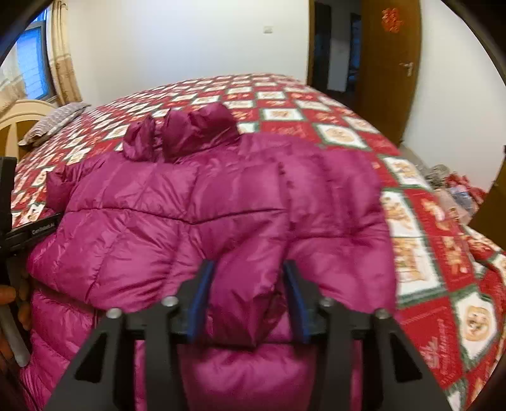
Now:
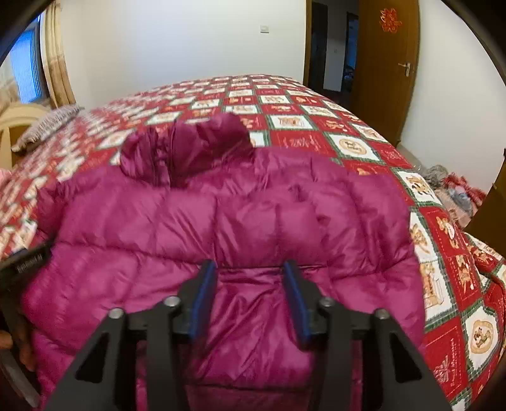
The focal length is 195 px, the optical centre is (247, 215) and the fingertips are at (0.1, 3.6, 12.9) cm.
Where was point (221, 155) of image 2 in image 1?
[210, 140]
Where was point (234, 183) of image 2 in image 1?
[218, 160]
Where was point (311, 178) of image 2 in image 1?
[287, 154]
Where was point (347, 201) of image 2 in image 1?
[318, 171]
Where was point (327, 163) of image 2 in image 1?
[308, 145]
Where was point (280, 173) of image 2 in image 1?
[260, 152]
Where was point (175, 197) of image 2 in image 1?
[163, 168]
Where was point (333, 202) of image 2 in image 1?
[303, 171]
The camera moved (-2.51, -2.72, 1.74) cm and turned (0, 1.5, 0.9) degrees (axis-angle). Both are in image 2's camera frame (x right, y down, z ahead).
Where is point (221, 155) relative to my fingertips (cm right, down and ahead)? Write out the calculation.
In image 1: (210, 140)
Lens distortion: too large to triangulate
Estimated depth ~ 21.1 cm
Right of the camera ~ -2.9 cm
Down from the camera ~ -6.8 cm
Offset = (right, down, depth) - fingertips = (-2.9, -6.8, 21.1) - (0.1, 3.6, 12.9) = (-3.0, -10.4, 8.2) cm
If I closed now, would that point be between the fingertips? no
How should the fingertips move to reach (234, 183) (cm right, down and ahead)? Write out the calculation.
In image 1: (218, 160)
Lens distortion: small
Corrected for the turn = (218, 160) rotated by (0, -1.5, -0.9) degrees = (212, 160)
Disparity in y = 160 - 183 = -23 px
Pixels from centre = 160 - 215 = -55 px
Depth = (focal length * move down - pixels from centre * move ahead) / disparity = (195 * (-2.72) - (-55) * 1.74) / (-23) = (-530.4 - (-95.7)) / (-23) = -434.7 / (-23) = 18.9 cm
Right of the camera = (x - centre x) * depth / focal length = (234 - 247) * 18.9 / 195 = -1.3 cm
Down from the camera = (y - centre y) * depth / focal length = (183 - 215) * 18.9 / 195 = -3.1 cm
Offset = (right, down, depth) - fingertips = (-1.3, -3.1, 18.9) - (0.1, 3.6, 12.9) = (-1.4, -6.7, 6.0) cm
If I closed now, would that point be between the fingertips? no
